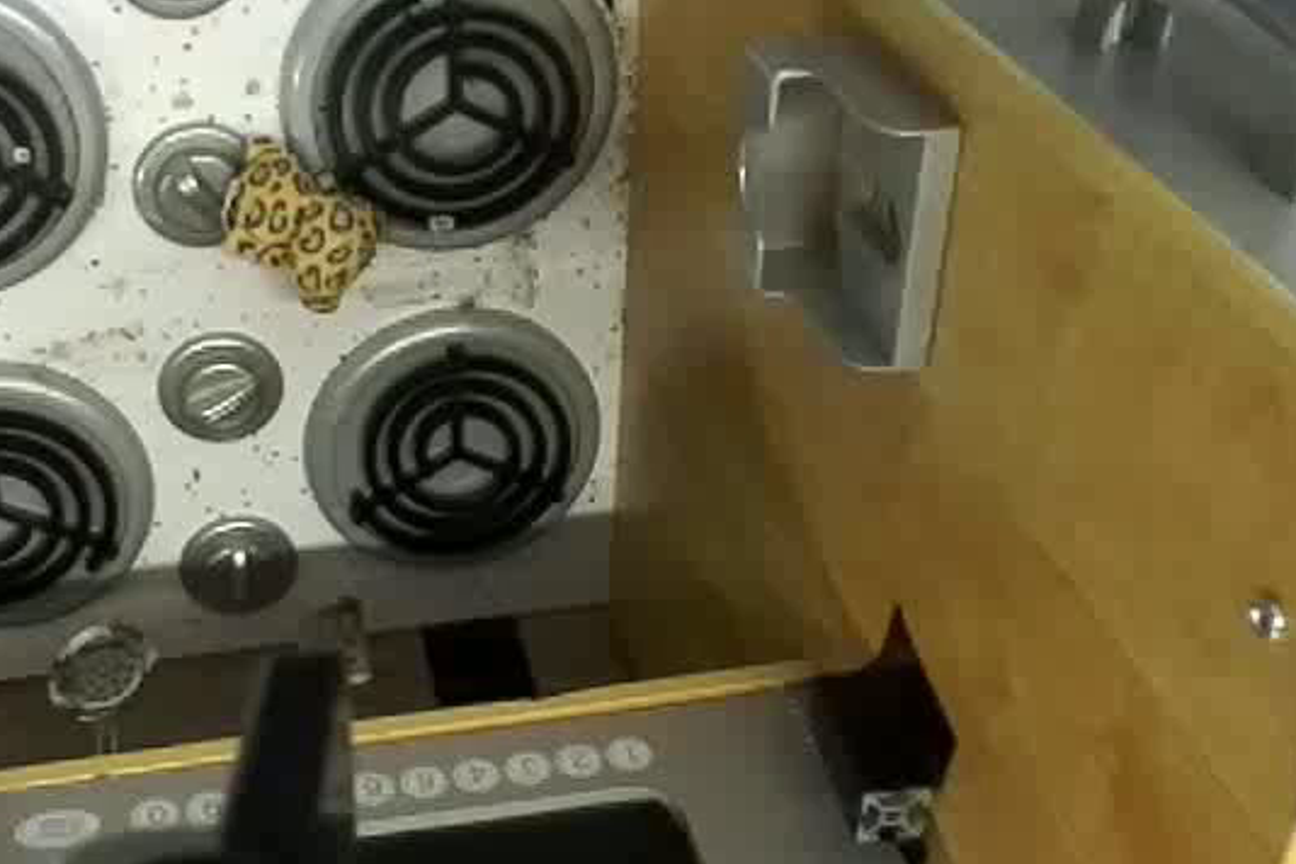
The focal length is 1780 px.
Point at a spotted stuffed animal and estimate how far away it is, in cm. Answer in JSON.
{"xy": [299, 226], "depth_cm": 72.8}
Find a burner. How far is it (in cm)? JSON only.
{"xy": [450, 61], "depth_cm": 69.9}
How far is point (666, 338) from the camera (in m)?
0.725
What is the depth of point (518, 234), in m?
0.750
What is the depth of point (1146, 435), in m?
0.399
